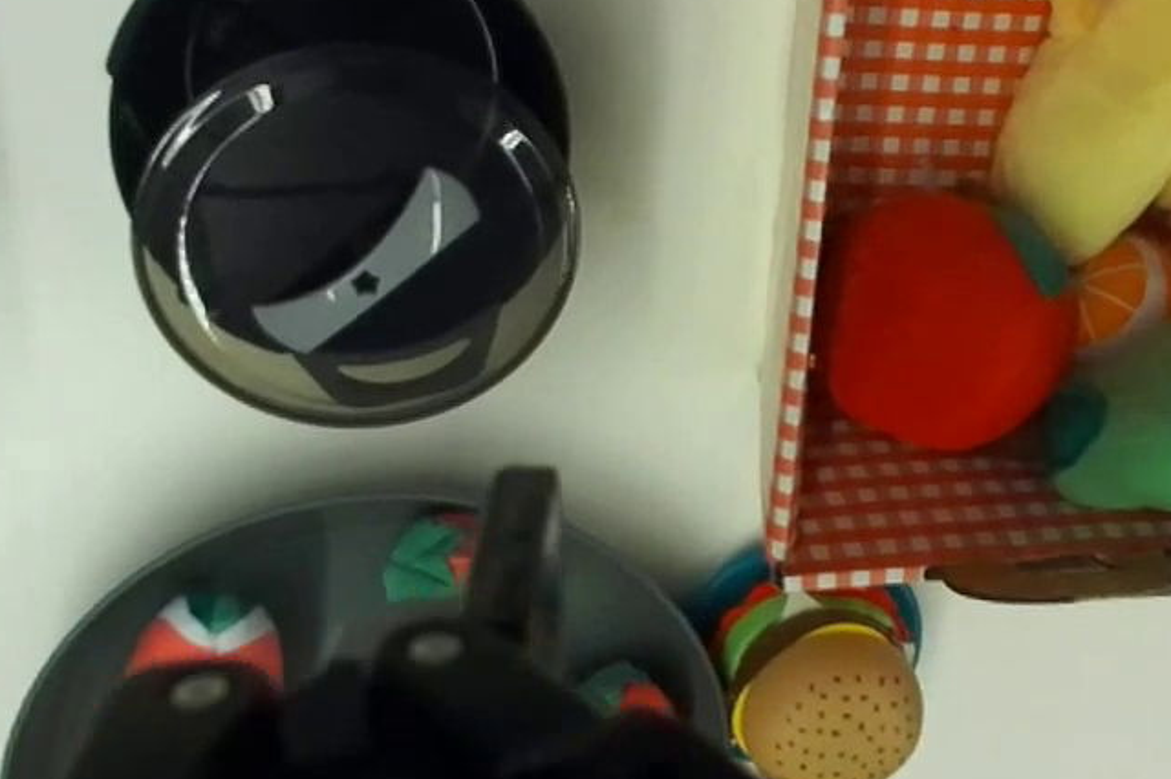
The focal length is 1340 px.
Prompt: How wide do my fingers need to spread to hold the lid at 352,216? Round it.
Response: Around 11 cm.

Prompt: Along the viewing direction, how far away is the lid at 352,216? Round it.
Response: Around 33 cm.

